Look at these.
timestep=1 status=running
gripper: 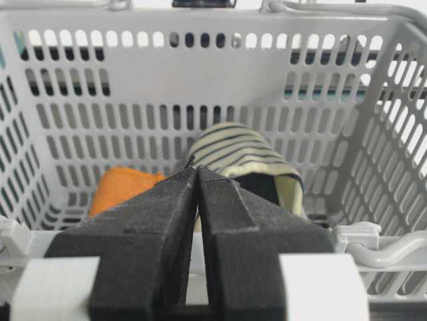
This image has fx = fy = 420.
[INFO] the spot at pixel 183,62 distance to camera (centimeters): 45
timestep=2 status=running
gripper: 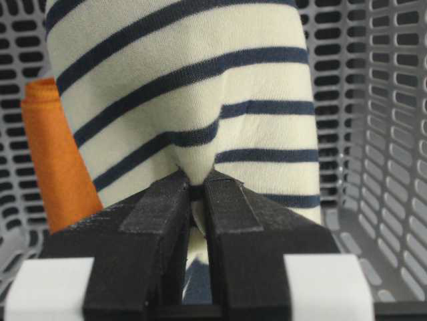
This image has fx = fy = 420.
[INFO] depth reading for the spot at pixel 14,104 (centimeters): 38
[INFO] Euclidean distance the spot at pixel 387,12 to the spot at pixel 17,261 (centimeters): 39
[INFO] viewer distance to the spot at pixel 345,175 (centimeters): 42
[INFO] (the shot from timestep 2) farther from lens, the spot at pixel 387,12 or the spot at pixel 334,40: spot at pixel 334,40
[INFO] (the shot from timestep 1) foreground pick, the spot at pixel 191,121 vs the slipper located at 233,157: slipper located at 233,157
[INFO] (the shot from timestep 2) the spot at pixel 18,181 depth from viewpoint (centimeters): 41
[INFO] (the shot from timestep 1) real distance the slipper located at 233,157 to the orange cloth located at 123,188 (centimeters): 11
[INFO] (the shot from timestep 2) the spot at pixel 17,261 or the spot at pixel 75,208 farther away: spot at pixel 17,261
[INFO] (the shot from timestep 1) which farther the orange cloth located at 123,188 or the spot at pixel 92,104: spot at pixel 92,104
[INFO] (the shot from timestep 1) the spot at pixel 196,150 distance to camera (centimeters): 47
